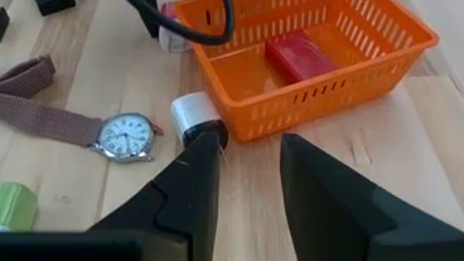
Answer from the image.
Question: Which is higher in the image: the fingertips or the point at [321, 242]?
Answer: the fingertips

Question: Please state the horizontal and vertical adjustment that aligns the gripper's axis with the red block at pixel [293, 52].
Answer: right: 5 centimeters and down: 4 centimeters

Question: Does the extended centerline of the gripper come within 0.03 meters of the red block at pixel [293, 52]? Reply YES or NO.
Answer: NO

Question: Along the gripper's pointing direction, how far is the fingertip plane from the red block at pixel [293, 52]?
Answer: 22 centimeters

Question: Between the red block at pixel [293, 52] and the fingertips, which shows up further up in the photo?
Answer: the red block at pixel [293, 52]

